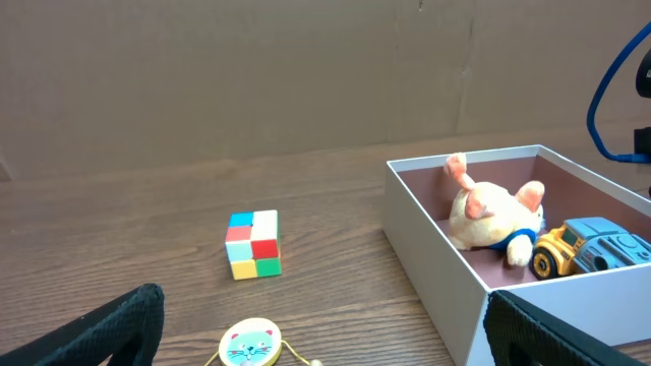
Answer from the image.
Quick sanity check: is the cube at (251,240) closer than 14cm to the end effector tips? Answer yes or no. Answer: No
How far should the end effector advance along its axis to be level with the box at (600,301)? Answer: 3.7in or so.
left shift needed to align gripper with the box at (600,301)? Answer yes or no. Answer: No
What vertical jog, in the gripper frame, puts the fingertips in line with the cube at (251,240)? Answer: It's 4.5in down in the gripper's frame.
